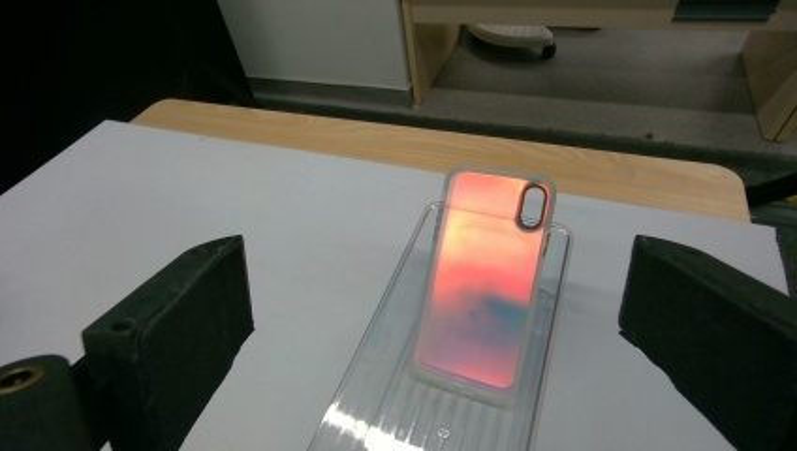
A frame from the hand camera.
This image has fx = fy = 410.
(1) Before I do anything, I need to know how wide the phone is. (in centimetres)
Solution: Something like 6.7 centimetres.
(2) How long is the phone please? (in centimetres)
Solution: Probably 14.9 centimetres.
